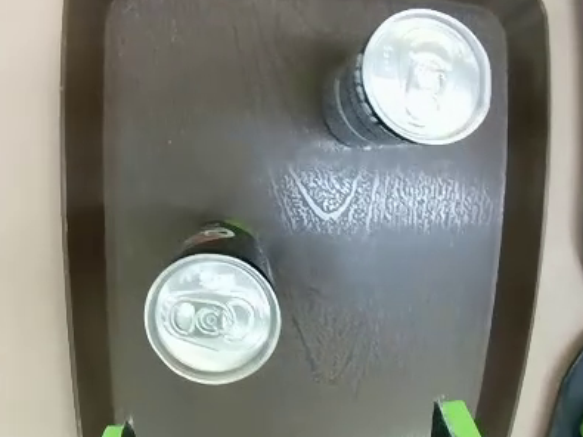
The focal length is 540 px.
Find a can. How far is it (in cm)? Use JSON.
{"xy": [210, 309], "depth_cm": 20.4}
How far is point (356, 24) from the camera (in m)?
0.29
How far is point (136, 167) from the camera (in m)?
0.31
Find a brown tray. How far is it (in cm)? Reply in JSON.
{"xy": [405, 254], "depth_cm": 31.9}
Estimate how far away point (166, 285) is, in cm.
20.1
